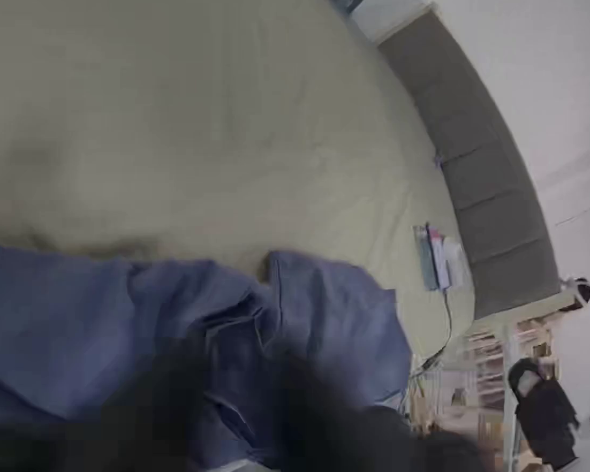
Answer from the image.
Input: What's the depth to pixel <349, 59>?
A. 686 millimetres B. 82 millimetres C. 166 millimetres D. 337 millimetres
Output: A
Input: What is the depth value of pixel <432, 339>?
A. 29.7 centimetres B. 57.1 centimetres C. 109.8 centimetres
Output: B
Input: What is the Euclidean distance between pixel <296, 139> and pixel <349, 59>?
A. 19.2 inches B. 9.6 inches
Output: A
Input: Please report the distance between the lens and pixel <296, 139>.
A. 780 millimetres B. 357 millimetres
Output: B
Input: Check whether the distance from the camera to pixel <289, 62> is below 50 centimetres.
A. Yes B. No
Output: A
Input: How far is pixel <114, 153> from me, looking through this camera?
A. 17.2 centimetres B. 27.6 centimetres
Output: A
